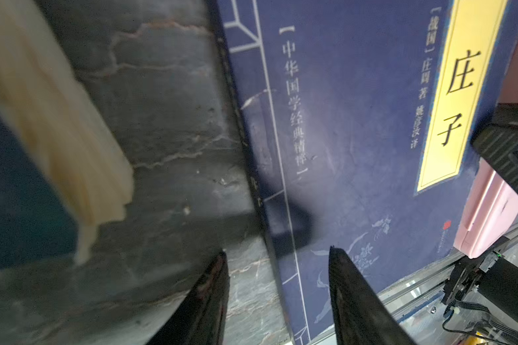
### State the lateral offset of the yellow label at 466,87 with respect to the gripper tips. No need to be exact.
Probably 0.09 m right.

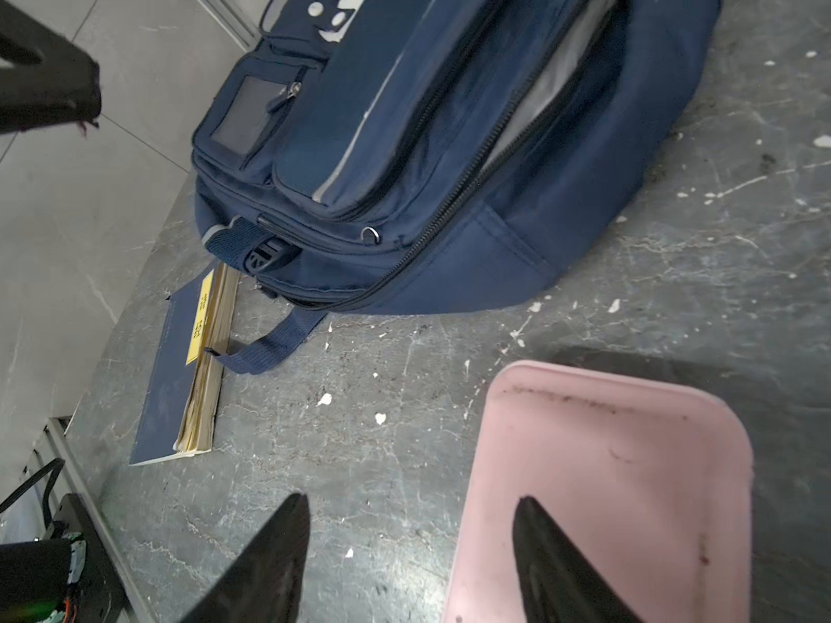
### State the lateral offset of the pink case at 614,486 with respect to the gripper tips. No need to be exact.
Probably 0.07 m right.

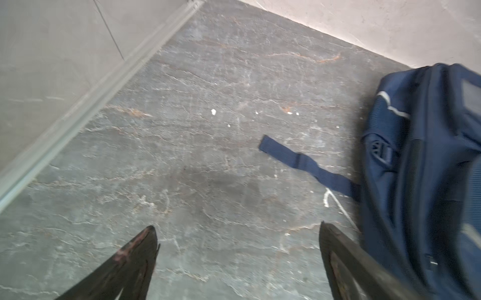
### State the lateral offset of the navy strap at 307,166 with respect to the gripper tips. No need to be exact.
Probably 0.10 m right.

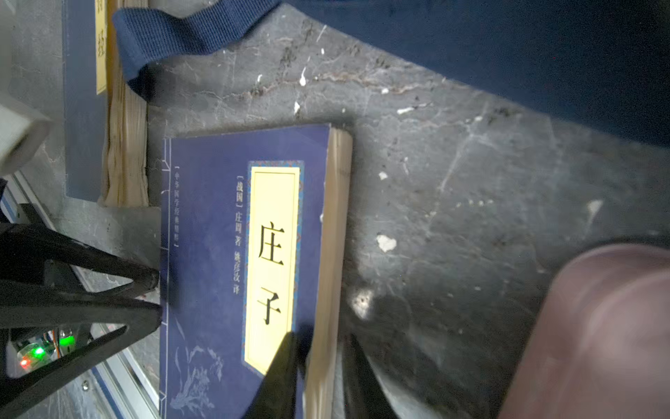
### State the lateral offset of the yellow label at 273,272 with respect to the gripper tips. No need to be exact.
Probably 0.02 m left.

